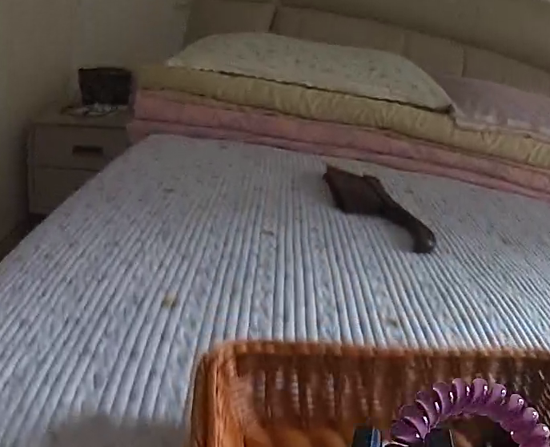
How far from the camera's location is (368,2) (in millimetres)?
1558

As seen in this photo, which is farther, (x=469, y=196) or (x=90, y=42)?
(x=90, y=42)

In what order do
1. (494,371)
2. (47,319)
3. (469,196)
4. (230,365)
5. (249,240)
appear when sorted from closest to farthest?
(230,365) < (494,371) < (47,319) < (249,240) < (469,196)

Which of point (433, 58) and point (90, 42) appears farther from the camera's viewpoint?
point (90, 42)

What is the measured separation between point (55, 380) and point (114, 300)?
12.6cm

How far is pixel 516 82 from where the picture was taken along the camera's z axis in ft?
5.198

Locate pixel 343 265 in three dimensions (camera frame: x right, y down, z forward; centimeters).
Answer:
(8.4, 5.2, 60.4)

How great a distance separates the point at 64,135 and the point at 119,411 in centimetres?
147.2

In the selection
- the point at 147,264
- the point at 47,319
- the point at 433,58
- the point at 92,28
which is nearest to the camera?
the point at 47,319

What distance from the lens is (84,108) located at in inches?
68.33

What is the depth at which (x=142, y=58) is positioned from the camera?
183.9 cm

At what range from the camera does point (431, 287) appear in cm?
57.6

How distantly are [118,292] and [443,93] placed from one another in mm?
999

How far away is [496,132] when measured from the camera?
1145 millimetres

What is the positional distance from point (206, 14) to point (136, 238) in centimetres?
125.7

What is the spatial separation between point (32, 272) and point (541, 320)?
60.0cm

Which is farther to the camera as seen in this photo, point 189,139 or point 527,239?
point 189,139

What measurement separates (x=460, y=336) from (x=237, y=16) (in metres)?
1.434

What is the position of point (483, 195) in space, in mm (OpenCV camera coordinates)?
(466, -72, 1055)

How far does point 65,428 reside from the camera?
1.012 feet

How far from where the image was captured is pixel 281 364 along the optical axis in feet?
1.057

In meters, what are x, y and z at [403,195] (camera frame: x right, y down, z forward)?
(0.245, -0.055, 0.931)

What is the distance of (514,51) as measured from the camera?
1.577m
